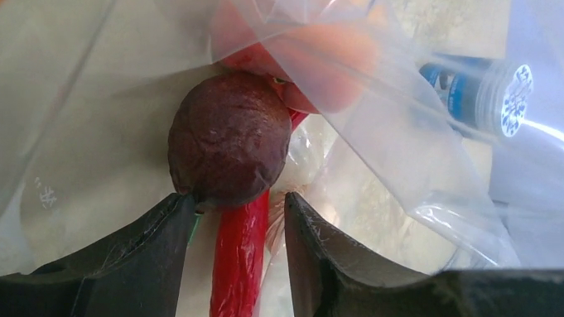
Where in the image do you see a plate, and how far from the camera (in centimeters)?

This image doesn't seem to have a plate in it.

